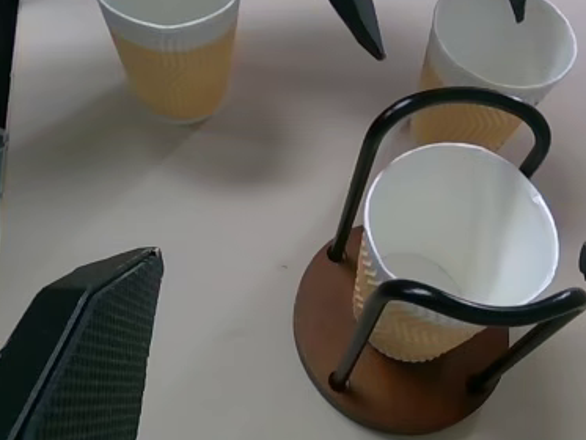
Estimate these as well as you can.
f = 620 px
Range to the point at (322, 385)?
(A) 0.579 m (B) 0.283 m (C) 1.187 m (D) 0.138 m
B
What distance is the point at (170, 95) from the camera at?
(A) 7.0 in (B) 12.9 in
B
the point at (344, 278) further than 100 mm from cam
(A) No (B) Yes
B
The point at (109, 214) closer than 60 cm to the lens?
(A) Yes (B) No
A
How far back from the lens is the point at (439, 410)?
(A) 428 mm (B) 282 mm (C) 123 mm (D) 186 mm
B
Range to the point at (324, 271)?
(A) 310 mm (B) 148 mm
A
